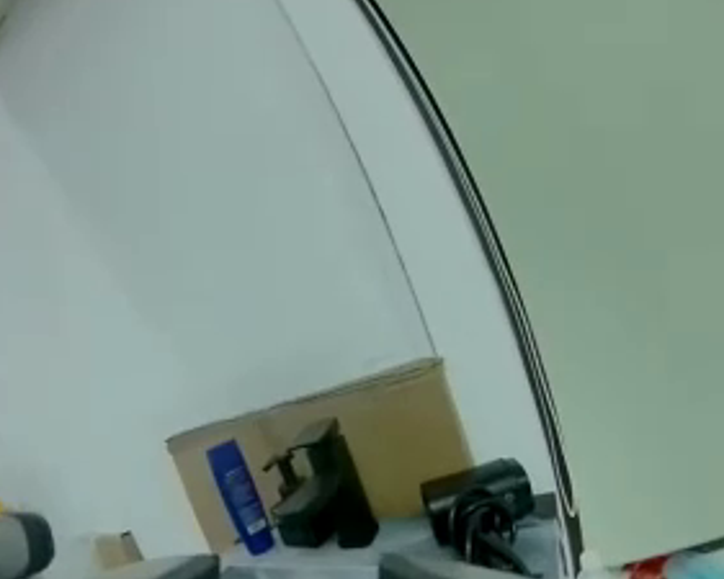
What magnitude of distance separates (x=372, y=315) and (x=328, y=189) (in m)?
0.20

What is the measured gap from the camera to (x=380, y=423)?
0.51 m

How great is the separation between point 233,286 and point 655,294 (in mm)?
681

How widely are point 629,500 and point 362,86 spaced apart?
0.76m

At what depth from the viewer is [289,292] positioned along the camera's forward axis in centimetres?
59.9

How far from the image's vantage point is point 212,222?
0.65m

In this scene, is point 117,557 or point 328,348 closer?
point 328,348

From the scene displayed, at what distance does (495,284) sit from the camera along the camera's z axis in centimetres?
47.1

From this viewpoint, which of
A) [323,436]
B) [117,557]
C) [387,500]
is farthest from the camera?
[117,557]

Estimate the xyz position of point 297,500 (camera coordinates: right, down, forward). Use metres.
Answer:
(-0.066, 0.230, 0.379)

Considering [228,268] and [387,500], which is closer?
[387,500]

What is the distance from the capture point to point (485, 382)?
0.47m

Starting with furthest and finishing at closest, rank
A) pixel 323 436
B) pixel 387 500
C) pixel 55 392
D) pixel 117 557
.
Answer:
1. pixel 55 392
2. pixel 117 557
3. pixel 387 500
4. pixel 323 436

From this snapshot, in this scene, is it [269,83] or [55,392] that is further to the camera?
[55,392]

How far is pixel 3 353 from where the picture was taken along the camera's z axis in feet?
3.33

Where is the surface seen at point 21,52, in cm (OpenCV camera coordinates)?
(-107.0, -86.4, 94.2)

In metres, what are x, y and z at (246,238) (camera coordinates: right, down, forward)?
(-0.188, -0.089, 0.628)

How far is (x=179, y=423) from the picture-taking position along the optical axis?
69.4 cm

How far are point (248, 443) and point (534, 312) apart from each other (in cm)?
51.7

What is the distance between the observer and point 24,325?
3.070 feet

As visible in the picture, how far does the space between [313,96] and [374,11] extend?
266 mm

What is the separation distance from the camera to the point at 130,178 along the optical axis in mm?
728

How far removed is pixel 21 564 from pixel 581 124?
2.560 feet
